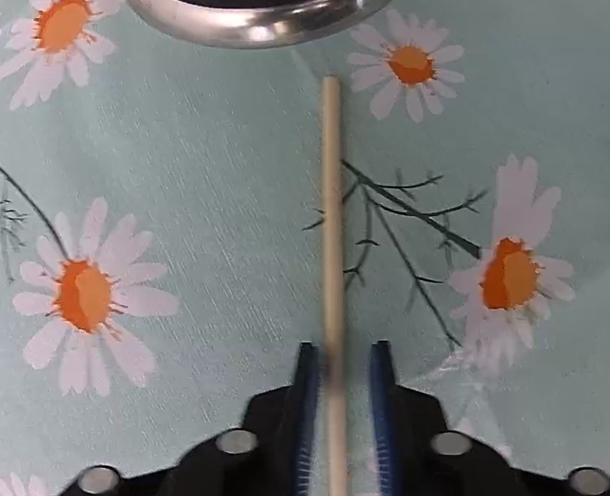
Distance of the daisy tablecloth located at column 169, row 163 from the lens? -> 13.8 cm.
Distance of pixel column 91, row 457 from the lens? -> 13.0 cm.
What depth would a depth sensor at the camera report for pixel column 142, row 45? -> 14.3 cm.
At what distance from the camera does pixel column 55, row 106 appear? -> 14.2 cm.
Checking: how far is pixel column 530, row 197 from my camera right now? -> 13.3 cm.
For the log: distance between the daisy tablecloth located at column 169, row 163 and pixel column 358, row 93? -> 6.4 cm.
